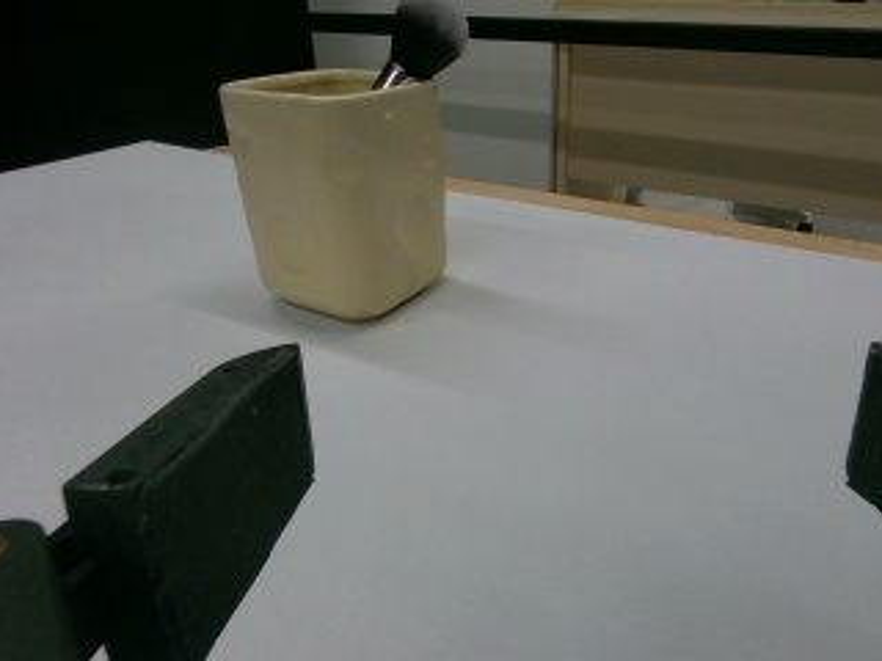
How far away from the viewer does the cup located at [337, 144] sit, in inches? 9.9 inches
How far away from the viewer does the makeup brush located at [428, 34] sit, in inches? 10.7 inches
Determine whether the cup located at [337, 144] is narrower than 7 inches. yes
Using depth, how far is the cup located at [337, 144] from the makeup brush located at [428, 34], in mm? 69 millimetres
